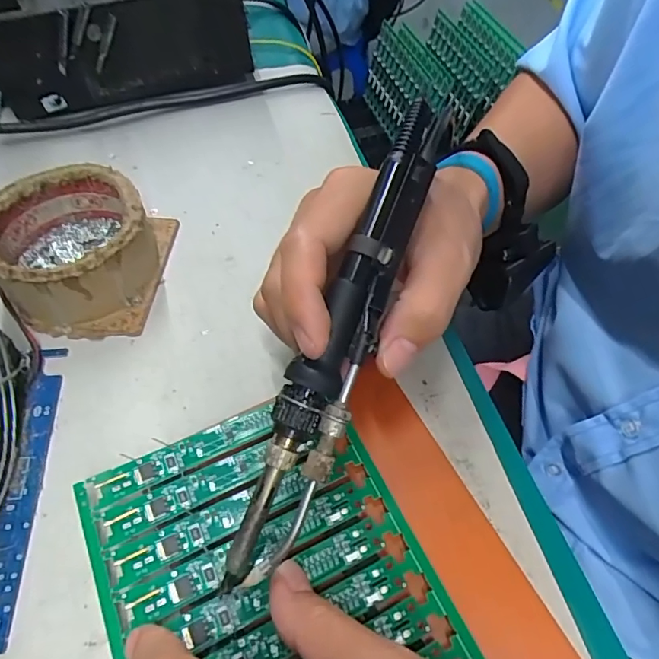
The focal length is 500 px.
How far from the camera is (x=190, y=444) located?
228mm

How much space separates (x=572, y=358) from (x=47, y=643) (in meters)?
0.349

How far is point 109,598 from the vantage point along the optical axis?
0.193 metres

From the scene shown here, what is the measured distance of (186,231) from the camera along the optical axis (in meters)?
0.316

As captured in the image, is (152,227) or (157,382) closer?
(157,382)

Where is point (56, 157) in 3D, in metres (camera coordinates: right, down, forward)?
(-0.192, -0.121, 0.354)

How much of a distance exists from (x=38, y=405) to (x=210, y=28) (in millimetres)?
279

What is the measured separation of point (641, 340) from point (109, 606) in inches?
12.50

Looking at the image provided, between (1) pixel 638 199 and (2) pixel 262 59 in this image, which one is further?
(2) pixel 262 59

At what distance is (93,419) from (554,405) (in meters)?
0.324

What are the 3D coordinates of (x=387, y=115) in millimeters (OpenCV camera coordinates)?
(87, -321, 752)

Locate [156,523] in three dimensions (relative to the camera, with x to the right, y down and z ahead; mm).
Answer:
(-72, 81, 209)

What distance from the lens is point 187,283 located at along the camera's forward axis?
293 millimetres

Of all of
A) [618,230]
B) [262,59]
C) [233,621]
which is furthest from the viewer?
[262,59]

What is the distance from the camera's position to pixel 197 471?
0.222 metres

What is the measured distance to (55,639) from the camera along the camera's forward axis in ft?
0.650

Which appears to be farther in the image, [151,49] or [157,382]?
[151,49]

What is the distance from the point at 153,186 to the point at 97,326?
111 millimetres

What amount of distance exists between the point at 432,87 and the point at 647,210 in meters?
0.478

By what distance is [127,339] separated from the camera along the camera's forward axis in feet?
0.893

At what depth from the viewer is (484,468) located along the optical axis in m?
0.237

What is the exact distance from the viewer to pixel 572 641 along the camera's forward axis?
0.654ft

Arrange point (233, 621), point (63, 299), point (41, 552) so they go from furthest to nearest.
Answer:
point (63, 299) > point (41, 552) > point (233, 621)
